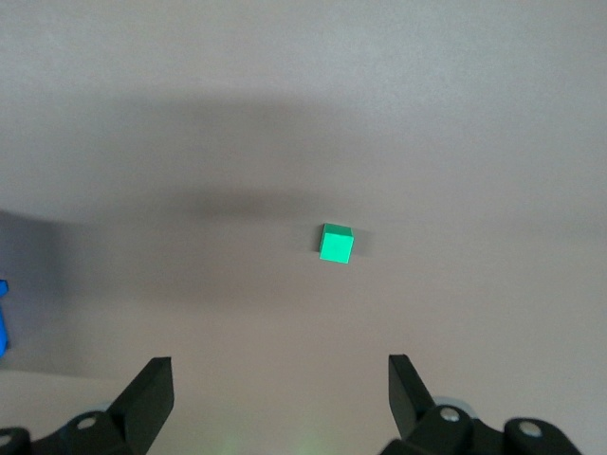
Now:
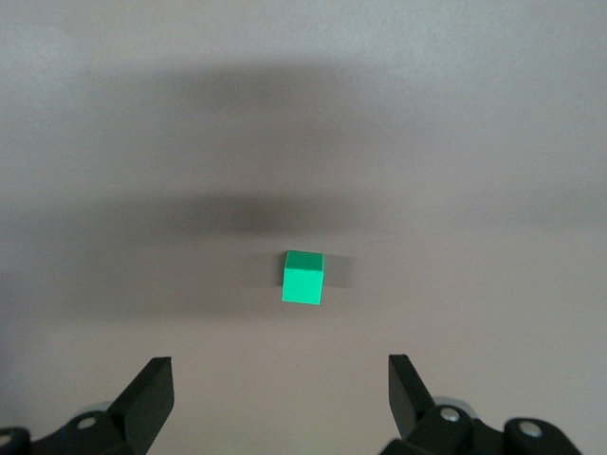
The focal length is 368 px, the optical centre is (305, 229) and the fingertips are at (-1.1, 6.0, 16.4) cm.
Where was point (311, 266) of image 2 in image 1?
[344, 233]
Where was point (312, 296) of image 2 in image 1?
[343, 255]
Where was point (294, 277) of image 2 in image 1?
[331, 240]
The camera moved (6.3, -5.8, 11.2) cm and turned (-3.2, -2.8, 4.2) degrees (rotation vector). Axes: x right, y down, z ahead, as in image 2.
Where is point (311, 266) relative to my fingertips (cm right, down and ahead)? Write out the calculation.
Same point in image 1: (344, 233)
Lens distortion: small
Without the rotation = (344, 233) rotated by (3.2, 2.8, -4.2) degrees = (362, 209)
Disparity in y = 209 - 266 = -57 px
Pixels from centre = 209 - 229 = -20 px
Depth = (focal length * move down - pixels from centre * move ahead) / disparity = (368 * (-5.8) - (-20) * 11.2) / (-57) = (-2134.4 - (-224)) / (-57) = -1910.4 / (-57) = 33.5 cm
Right of the camera = (x - centre x) * depth / focal length = (311 - 305) * 33.5 / 368 = 0.5 cm
Down from the camera = (y - centre y) * depth / focal length = (266 - 229) * 33.5 / 368 = 3.4 cm
From the fingertips = (right, down, depth) - fingertips = (0.5, 3.4, 33.5) - (-1.1, 6.0, 16.4) = (1.6, -2.6, 17.1) cm
Would the fingertips close on that exact spot? no
